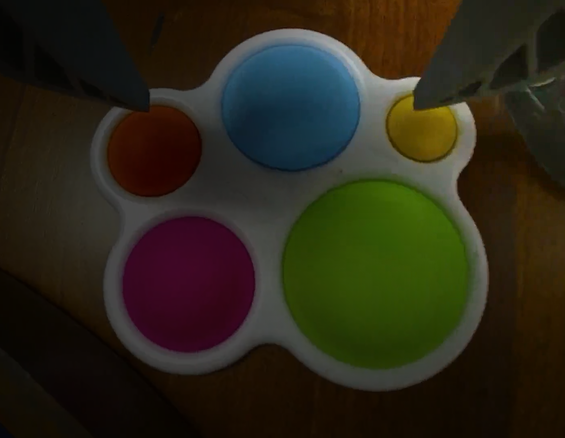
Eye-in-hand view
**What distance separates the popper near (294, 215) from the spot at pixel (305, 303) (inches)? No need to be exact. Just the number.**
1

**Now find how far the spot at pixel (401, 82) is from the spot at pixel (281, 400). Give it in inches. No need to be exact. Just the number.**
5

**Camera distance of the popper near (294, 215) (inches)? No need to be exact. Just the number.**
5

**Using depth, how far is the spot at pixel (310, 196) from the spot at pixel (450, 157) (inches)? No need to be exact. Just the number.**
2

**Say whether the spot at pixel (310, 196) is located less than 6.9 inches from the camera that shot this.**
yes

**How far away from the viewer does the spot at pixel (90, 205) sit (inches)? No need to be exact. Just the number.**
5

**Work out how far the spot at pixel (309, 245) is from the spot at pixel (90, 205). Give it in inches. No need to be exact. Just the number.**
3

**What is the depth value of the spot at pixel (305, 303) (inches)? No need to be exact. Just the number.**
5

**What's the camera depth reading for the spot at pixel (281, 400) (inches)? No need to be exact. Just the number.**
5

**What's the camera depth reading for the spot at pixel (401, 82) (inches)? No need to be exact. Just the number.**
5

